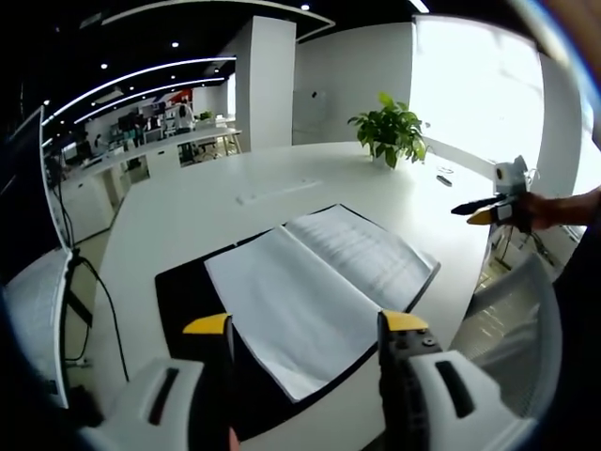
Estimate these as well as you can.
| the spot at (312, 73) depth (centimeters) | 285.2 |
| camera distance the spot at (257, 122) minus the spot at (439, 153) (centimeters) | 71.8 |
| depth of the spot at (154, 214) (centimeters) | 48.5 |
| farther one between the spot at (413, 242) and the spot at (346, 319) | spot at (413, 242) |
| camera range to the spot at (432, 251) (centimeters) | 38.2 |
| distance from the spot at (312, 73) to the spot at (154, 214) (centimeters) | 367.1 |
